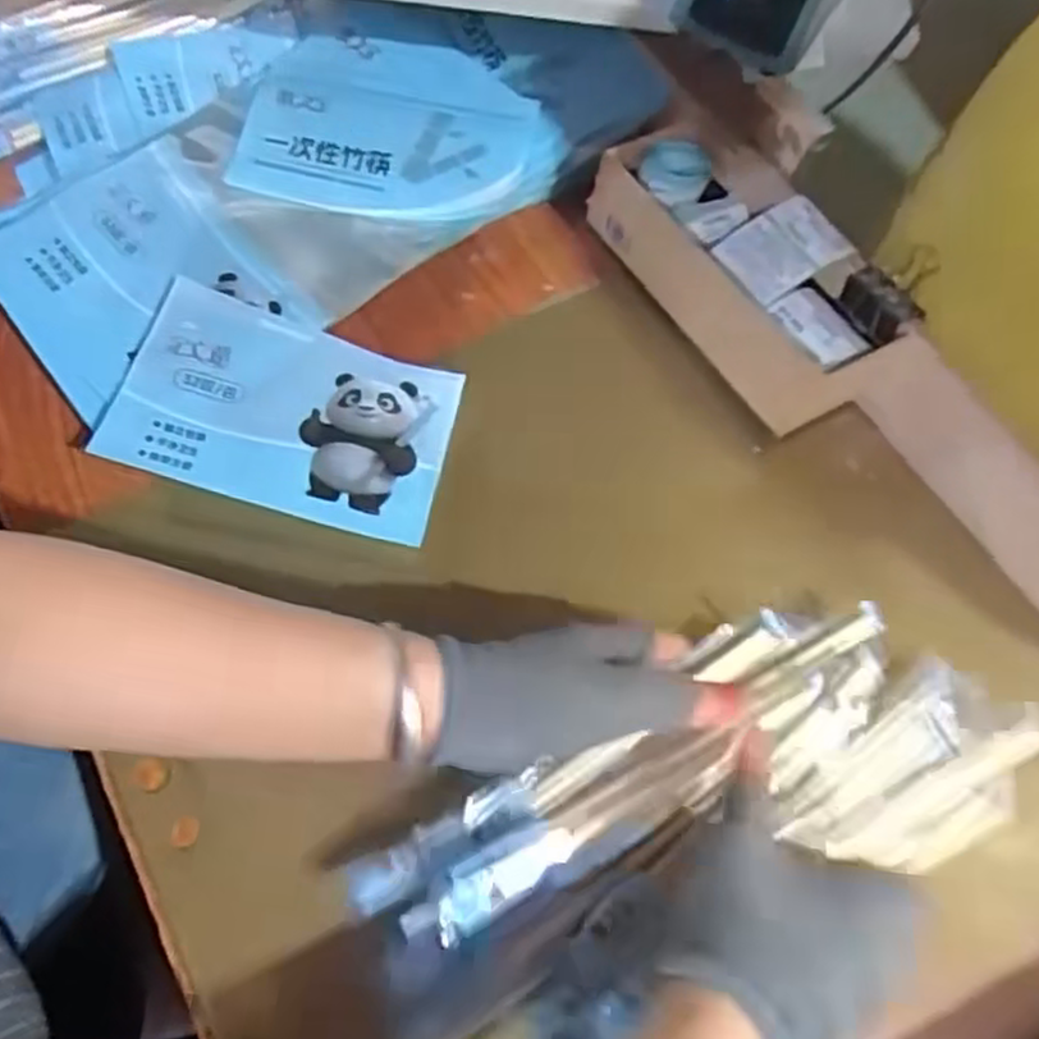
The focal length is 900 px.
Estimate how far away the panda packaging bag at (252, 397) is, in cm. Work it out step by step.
Endpoints: (127, 368), (442, 472)
Physical size ≈ 19.8 cm
Apparent size = √((442 - 127)² + (472 - 368)²) = 332 px
Distance from the camera = focal length × physical size / apparent size = 900 × 19.8 / 332 = 53.7 cm
